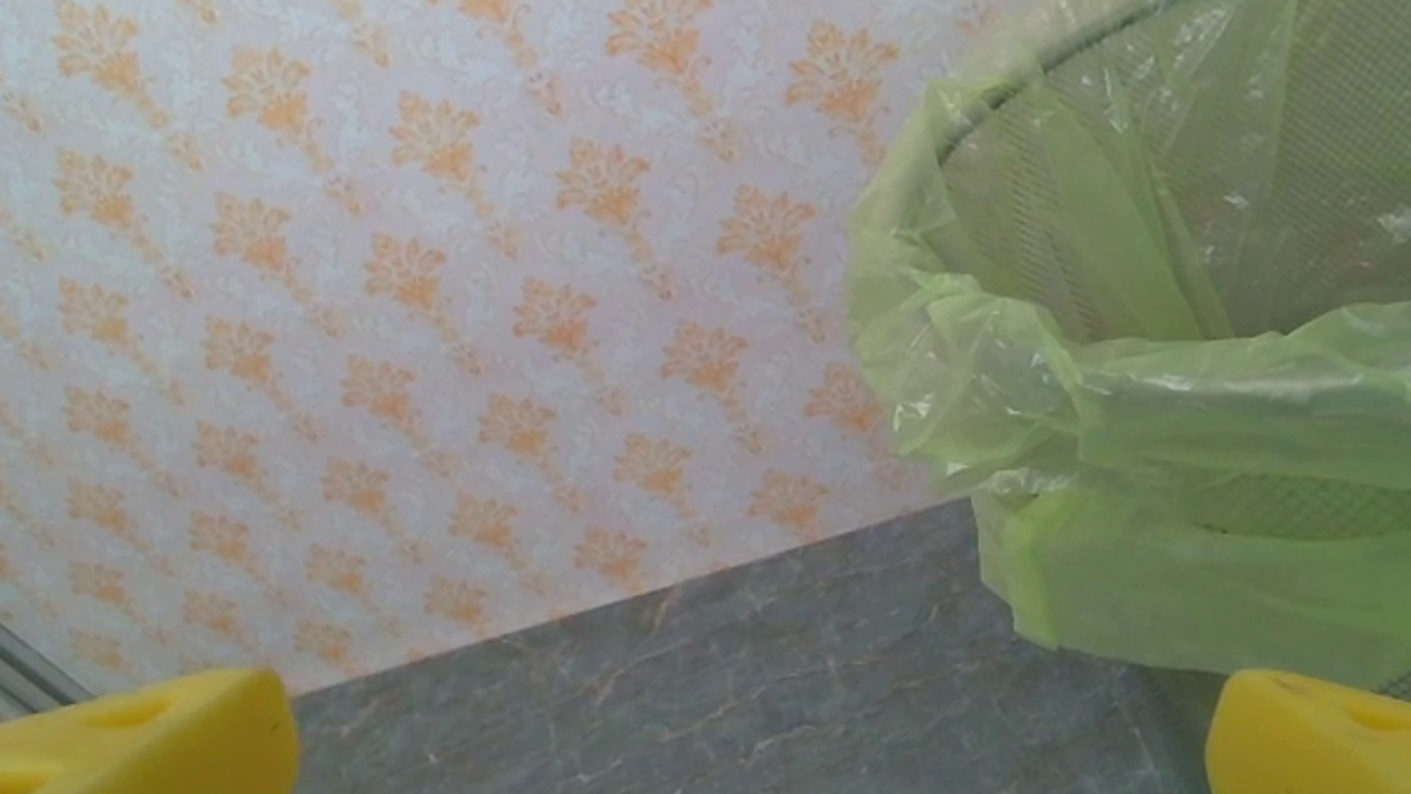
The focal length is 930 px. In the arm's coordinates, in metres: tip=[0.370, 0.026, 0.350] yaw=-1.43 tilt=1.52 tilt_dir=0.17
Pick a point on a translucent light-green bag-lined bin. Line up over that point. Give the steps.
Translucent light-green bag-lined bin: at (1216, 374)
Where the gripper would land: below the picture
Gap right in the picture ~ 0.076 m
Gap up in the picture ~ 0.091 m
Picture right, in the arm's axes = (cos(yaw), sin(yaw)) = (cos(-1.43), sin(-1.43)) = (0.140, -0.990)
Picture up, in the arm's axes = (-sin(yaw), cos(yaw)) = (0.990, 0.140)
Move = gap right * picture right + gap up * picture up = 0.076 * (0.140, -0.990) + 0.091 * (0.990, 0.140) = (0.101, -0.062) m
Goal = tip + move = (0.370, 0.026) + (0.101, -0.062) = (0.471, -0.036) m
Distance to move = sqrt(0.101**2 + (-0.062)**2) = 0.119 m
Lined up already (within 0.02 m)? 0.119 >= 0.02, so no
